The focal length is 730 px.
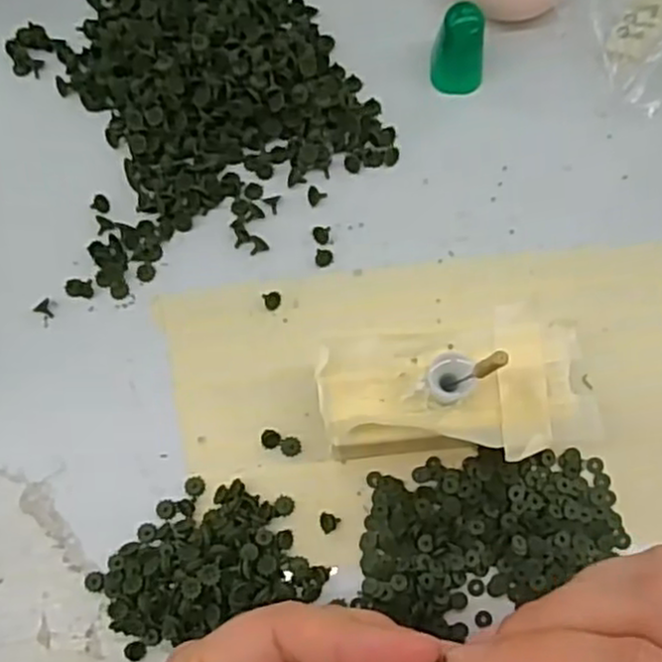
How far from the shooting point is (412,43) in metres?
0.313

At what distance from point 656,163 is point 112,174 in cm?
21.0

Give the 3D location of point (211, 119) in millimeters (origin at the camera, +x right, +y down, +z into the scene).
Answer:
(-45, -78, 295)

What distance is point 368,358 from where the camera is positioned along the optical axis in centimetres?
23.8

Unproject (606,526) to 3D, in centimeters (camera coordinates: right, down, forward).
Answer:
(9.7, 7.0, 24.8)

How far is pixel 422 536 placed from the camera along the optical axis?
0.248 meters

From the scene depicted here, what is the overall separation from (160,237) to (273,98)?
67mm

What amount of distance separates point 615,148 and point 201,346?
6.90 inches

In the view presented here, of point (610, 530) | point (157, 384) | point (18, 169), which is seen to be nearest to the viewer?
point (610, 530)

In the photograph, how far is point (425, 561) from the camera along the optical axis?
244 millimetres

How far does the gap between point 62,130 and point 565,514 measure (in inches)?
9.54

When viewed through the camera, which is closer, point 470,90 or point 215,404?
point 215,404

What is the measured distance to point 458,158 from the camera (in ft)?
0.969

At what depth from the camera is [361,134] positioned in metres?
0.296

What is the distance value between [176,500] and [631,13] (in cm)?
25.6

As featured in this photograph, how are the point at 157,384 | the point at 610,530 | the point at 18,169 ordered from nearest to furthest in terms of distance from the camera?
the point at 610,530
the point at 157,384
the point at 18,169

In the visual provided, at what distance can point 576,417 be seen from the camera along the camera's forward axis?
23.1 cm

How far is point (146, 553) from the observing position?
9.90 inches

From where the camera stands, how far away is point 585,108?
0.297 metres

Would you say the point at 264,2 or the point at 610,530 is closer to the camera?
the point at 610,530

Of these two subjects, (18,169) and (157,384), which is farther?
(18,169)

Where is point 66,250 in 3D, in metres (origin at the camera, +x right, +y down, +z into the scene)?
(-0.101, -0.028, 0.290)

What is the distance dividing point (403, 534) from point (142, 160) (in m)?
0.174
